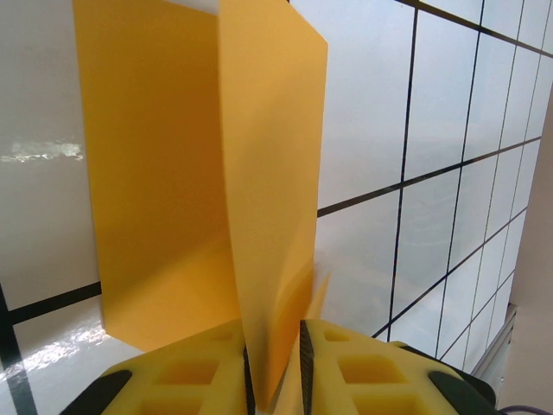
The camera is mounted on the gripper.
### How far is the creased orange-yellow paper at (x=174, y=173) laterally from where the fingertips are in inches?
Left by 1.3 inches.

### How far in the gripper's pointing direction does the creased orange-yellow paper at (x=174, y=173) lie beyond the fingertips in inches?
1.2 inches.

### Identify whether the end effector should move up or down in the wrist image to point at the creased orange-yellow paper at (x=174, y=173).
Up.

